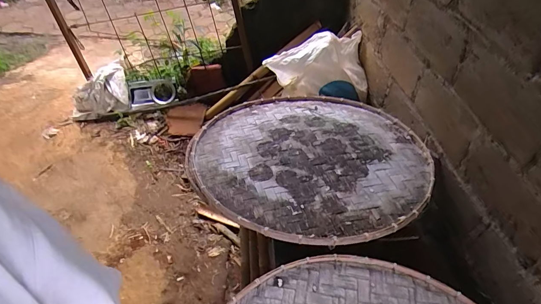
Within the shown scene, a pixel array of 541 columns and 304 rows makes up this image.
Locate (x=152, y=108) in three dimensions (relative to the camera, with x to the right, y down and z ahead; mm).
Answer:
(-692, -254, 1897)

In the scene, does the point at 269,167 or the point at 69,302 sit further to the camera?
the point at 269,167

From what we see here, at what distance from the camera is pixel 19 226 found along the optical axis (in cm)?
20.8

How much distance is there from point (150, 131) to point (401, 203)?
1.440m

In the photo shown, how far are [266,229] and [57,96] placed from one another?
182.2cm

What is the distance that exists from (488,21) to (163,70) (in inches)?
64.74

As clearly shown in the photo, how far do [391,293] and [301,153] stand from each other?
434 mm

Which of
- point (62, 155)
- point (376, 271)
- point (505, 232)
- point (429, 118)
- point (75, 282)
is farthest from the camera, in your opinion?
point (62, 155)

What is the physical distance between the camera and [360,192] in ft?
2.950

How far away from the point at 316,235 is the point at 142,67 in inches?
63.31

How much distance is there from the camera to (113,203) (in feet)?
5.283

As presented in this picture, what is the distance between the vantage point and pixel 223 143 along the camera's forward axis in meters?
1.049

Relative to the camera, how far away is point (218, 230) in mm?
1502

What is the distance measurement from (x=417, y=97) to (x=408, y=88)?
0.165 ft

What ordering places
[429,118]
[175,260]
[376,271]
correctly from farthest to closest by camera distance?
1. [175,260]
2. [429,118]
3. [376,271]

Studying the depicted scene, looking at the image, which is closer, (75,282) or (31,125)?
(75,282)

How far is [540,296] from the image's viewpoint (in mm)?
774

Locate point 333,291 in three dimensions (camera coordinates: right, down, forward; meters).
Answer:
(0.133, 0.298, 0.724)

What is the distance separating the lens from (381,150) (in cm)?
102.2

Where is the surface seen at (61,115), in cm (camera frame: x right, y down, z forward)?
(-123.4, -21.5, 189.5)

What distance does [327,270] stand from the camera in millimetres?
748

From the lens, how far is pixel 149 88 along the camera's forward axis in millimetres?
1915
